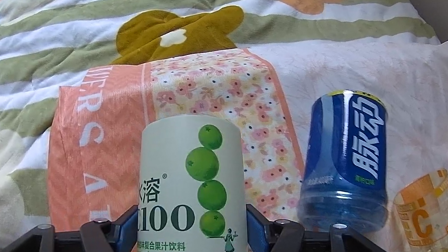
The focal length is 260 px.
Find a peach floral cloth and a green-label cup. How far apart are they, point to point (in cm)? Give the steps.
Peach floral cloth: at (216, 90), depth ≈ 20.7 cm
Green-label cup: at (193, 202), depth ≈ 10.8 cm
Difference across the image ≈ 7.3 cm
Depth difference = 20.7 − 10.8 = 9.9 cm
Total distance = √(difference across the image² + depth difference²) = √(7.3² + 9.9²) = 12.3 cm
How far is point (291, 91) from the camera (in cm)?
20.9
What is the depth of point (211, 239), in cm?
10.4
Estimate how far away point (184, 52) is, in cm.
41.9
